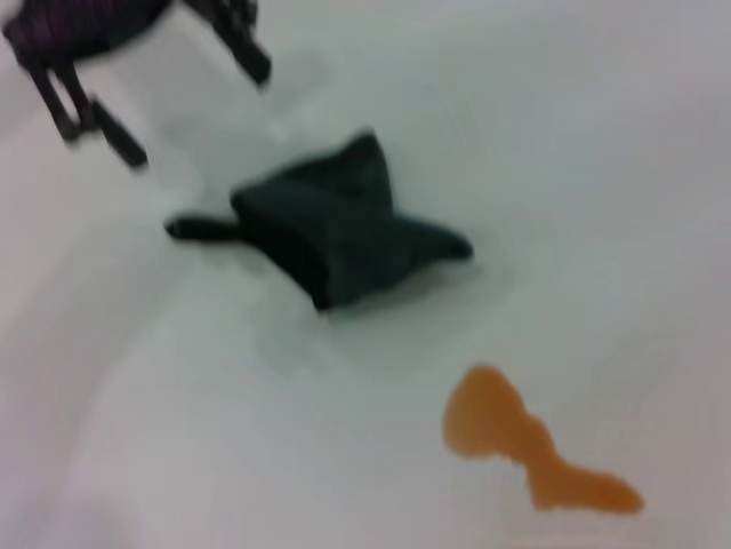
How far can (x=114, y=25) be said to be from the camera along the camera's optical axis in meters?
0.28

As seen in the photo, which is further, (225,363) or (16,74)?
(16,74)

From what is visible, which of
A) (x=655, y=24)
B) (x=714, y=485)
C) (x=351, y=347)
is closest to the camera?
(x=714, y=485)

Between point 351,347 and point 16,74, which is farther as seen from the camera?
point 16,74

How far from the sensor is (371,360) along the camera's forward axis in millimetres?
339

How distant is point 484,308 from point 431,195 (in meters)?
0.08

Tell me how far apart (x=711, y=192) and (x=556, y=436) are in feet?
0.55

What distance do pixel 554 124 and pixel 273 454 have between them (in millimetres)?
253

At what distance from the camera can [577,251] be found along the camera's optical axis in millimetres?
361

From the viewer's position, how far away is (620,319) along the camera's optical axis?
0.33m

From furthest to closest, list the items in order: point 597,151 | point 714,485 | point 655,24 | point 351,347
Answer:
point 655,24
point 597,151
point 351,347
point 714,485

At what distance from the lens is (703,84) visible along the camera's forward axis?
424 mm

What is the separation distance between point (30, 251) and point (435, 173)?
0.792 ft

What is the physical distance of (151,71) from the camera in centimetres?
49.8

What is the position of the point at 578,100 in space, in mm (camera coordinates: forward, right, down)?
(428, 126, -108)

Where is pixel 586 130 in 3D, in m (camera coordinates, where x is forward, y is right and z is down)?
(0.412, 0.126, -0.086)

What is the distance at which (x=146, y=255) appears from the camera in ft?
1.30

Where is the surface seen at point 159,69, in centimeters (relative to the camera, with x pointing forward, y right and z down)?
(49.7, -15.2, -14.8)

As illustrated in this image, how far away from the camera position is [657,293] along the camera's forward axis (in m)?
0.34

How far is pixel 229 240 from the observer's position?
0.39 meters

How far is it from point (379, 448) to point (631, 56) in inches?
11.93

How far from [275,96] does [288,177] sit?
0.306 feet

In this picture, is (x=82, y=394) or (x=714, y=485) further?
(x=82, y=394)
